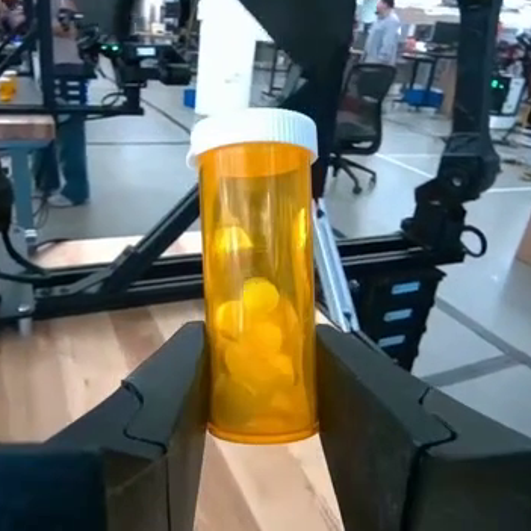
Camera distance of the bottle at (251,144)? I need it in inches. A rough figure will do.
4 inches
